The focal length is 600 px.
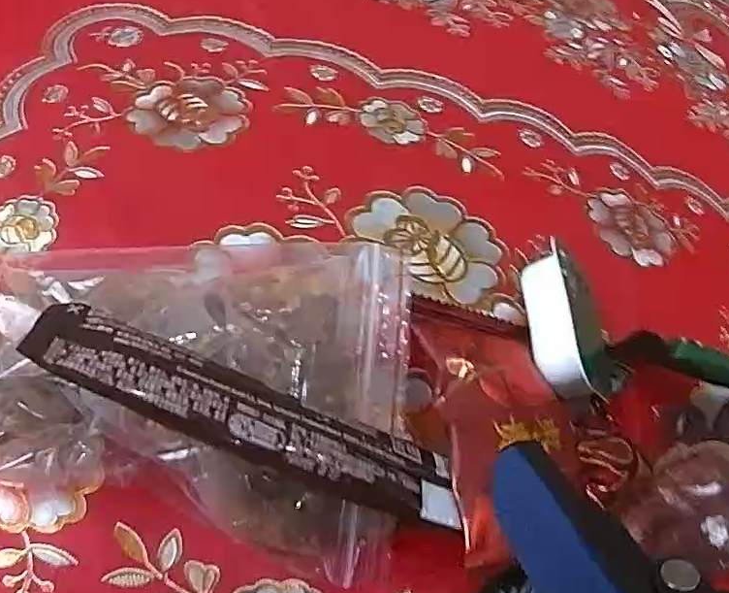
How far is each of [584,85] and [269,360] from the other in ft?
0.820

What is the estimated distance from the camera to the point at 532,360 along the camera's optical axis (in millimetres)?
185

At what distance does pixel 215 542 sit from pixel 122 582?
0.029 meters

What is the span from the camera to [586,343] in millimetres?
183

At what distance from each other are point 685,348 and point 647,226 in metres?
0.106

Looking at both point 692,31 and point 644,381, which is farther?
point 692,31

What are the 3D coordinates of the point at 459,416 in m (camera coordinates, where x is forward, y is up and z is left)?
(0.164, -0.033, -0.027)

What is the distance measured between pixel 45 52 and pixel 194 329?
0.577 feet

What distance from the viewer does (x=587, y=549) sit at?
3.19 inches

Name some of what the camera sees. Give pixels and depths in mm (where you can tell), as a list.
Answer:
- small white-and-green tub (561, 328): 177 mm
- long black snack bar (246, 406): 132 mm
- red foil packet (489, 406): 166 mm
- clear zip bag (269, 331)

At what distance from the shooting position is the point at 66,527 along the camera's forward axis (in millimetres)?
141

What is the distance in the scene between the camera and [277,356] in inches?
6.08

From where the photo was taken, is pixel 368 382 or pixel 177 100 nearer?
pixel 368 382

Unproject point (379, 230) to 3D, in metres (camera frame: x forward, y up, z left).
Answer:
(0.218, 0.024, -0.006)

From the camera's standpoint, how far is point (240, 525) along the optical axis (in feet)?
0.477

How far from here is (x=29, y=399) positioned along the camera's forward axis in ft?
0.430

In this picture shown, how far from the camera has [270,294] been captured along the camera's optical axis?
0.531ft

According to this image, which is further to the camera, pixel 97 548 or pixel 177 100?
pixel 177 100
